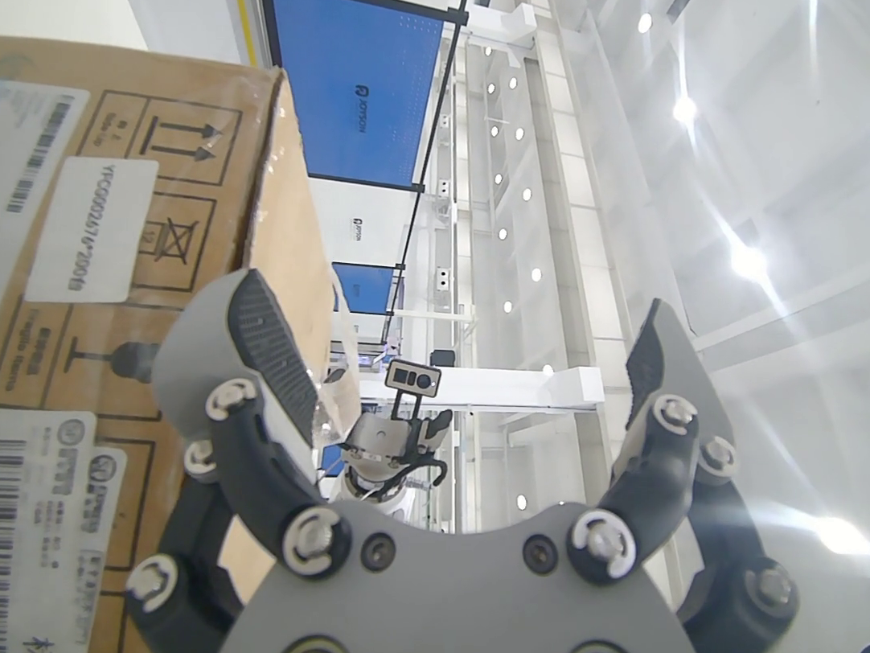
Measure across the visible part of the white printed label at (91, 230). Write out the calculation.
True size ≈ 3.0 cm
Endpoints: (46, 220), (139, 242)
Size in the image = √((139 − 46)² + (242 − 220)²) = 96 px
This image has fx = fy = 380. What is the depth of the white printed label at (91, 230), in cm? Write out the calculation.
Distance = focal length × true size ÷ size in the image = 380 × 3.0 ÷ 96 = 11.9 cm
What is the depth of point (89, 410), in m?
0.100
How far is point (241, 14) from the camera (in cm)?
191.4
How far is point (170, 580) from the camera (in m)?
0.061
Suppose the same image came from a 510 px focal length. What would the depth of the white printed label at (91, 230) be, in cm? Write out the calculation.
Distance = focal length × true size ÷ size in the image = 510 × 3.0 ÷ 96 = 15.9 cm
